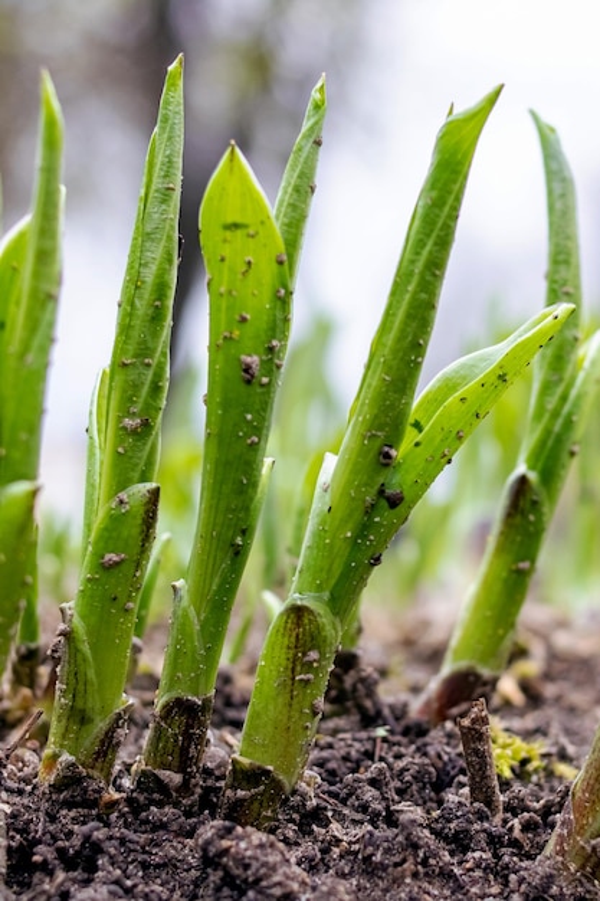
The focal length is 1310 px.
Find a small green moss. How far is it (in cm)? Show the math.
Location: (514, 753)
Opposite edges: (491, 731), (535, 772)
Size in pixels = sqrt((535 - 491)^2 + (772 - 731)^2) = 60 px
Real size: about 1.3 cm
Depth = focal length * real size / size in pixels = 1310 * 1.3 / 60 = 28.4 cm
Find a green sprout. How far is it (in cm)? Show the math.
Location: (373, 480)
Opposite edges: (246, 819), (494, 94)
Size in pixels = sqrt((494 - 246)^2 + (819 - 94)^2) = 766 px
Real size: about 13.6 cm
Depth = focal length * real size / size in pixels = 1310 * 13.6 / 766 = 23.3 cm
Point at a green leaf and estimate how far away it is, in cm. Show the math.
Location: (235, 383)
Opposite edges: (209, 690), (243, 159)
Size in pixels = sqrt((243 - 209)^2 + (690 - 159)^2) = 532 px
Real size: about 9.3 cm
Depth = focal length * real size / size in pixels = 1310 * 9.3 / 532 = 22.9 cm
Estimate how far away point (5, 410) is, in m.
0.234
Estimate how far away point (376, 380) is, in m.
0.227
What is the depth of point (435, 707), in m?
0.309
